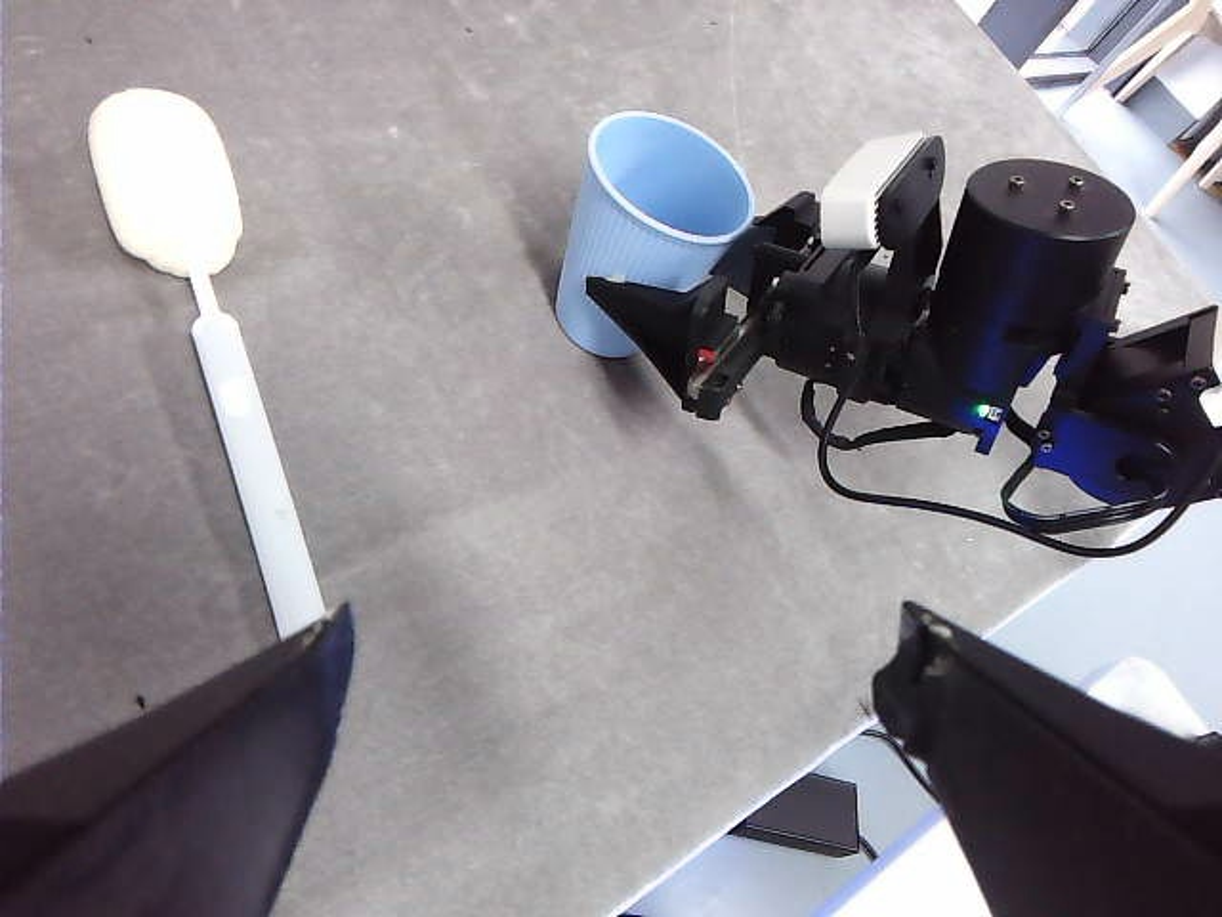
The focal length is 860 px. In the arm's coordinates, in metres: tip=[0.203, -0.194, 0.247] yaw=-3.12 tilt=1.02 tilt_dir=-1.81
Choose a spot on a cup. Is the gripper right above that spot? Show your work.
Cup: pixel (640, 230)
Going straight down, the gripper lands at: (378, 890)
Offset right in the picture ≈ 0.058 m
Offset up in the picture ≈ 0.254 m
Picture right, in the arm's axes = (cos(yaw), sin(yaw)) = (cos(-3.12), sin(-3.12)) = (-1.000, -0.022)
Picture up, in the arm's axes = (-sin(yaw), cos(yaw)) = (0.022, -1.000)
Move = offset right × picture right + offset up × picture up = 0.058 × (-1.000, -0.022) + 0.254 × (0.022, -1.000) = (-0.052, -0.255) m
Goal = tip + move = (0.203, -0.194) + (-0.052, -0.255) = (0.151, -0.449) m
Length of the move = √((-0.052)² + (-0.255)²) = 0.260 m
Lined up (within 0.02 m)? 0.260 ≥ 0.02, so no
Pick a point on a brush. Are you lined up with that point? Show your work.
Brush: pixel (230, 381)
Going straight down, the gripper lands at: (378, 890)
Offset right in the picture ≈ -0.094 m
Offset up in the picture ≈ 0.184 m
Picture right, in the arm's axes = (cos(yaw), sin(yaw)) = (cos(-3.12), sin(-3.12)) = (-1.000, -0.022)
Picture up, in the arm's axes = (-sin(yaw), cos(yaw)) = (0.022, -1.000)
Move = offset right × picture right + offset up × picture up = -0.094 × (-1.000, -0.022) + 0.184 × (0.022, -1.000) = (0.098, -0.182) m
Goal = tip + move = (0.203, -0.194) + (0.098, -0.182) = (0.301, -0.376) m
Length of the move = √(0.098² + (-0.182)²) = 0.207 m
Lined up (within 0.02 m)? 0.207 ≥ 0.02, so no
